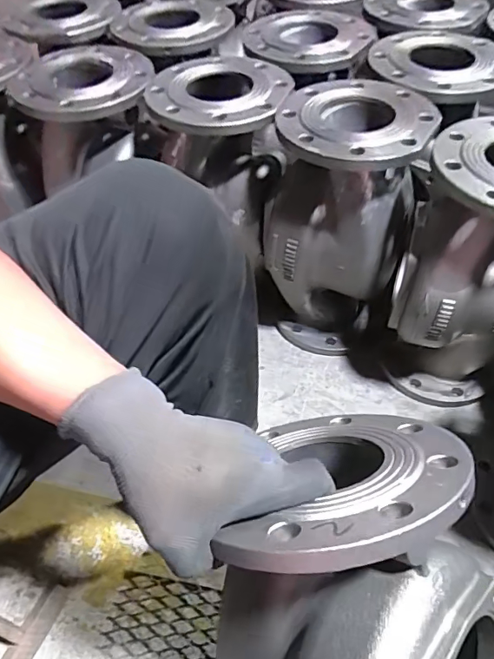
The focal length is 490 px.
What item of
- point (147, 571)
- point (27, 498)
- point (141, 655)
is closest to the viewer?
point (141, 655)

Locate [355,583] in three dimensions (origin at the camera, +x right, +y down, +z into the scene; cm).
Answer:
(7.8, 18.2, 32.3)

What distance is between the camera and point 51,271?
1.136ft

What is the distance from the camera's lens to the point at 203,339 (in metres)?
0.412

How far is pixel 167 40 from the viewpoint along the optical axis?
0.870 m

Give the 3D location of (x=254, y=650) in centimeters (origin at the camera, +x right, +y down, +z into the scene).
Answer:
(0.6, 25.5, 35.0)

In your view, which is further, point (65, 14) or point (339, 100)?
point (65, 14)

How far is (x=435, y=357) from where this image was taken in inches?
32.16

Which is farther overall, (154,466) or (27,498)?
(27,498)

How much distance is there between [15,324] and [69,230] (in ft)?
0.264

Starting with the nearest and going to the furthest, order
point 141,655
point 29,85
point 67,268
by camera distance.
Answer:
point 67,268, point 141,655, point 29,85

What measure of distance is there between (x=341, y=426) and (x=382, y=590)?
14.8 cm

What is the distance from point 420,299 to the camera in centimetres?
67.7

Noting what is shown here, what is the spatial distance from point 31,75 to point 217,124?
0.327 metres

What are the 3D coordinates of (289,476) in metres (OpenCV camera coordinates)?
(0.027, 0.095, 0.298)

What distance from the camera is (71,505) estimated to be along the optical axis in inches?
27.94

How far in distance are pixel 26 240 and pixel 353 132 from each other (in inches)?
18.21

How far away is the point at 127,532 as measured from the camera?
67.9 cm

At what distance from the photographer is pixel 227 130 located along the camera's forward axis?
2.357 ft

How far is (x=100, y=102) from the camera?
758mm

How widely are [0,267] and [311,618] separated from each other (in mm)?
317

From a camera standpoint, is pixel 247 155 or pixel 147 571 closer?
pixel 147 571

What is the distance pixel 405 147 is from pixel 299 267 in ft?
0.745
